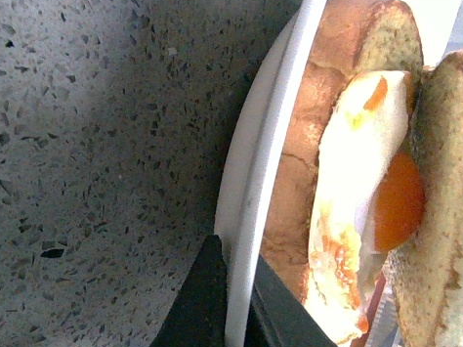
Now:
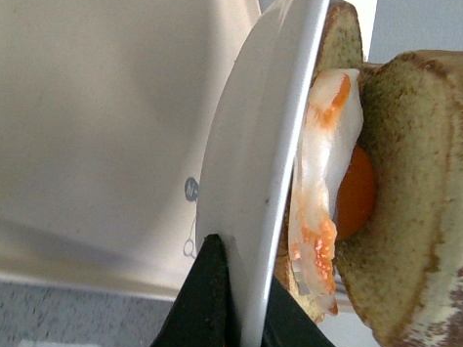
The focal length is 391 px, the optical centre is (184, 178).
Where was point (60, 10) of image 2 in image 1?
out of view
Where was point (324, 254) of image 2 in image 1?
moved
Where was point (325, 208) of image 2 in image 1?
moved
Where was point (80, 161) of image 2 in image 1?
out of view
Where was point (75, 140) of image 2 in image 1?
out of view
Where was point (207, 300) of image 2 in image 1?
on the gripper
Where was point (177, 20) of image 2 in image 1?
out of view
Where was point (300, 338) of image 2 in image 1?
on the gripper
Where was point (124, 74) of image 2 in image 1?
out of view
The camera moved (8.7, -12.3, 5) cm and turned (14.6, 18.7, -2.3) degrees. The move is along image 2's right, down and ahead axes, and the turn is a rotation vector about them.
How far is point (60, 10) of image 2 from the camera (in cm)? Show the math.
Match in image 1: out of view, so can't triangulate
Estimated depth ≈ 15.1 cm
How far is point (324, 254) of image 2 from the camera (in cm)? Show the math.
Match in image 1: it moved, so can't triangulate
Estimated depth ≈ 11.8 cm
